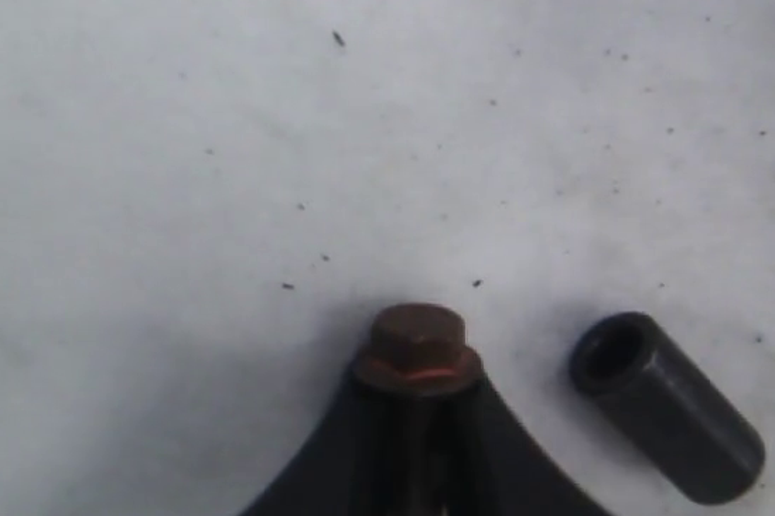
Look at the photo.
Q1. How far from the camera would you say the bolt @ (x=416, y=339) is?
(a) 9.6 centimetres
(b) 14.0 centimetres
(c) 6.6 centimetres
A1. a

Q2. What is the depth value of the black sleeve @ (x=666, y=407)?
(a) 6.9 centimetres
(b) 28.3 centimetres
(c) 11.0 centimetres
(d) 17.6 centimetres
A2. c

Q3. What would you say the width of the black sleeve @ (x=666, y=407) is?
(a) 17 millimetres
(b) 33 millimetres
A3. a

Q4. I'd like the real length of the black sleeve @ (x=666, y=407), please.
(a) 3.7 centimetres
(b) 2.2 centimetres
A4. a

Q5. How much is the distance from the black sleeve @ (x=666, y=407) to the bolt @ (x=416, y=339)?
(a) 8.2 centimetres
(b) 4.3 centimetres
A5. b

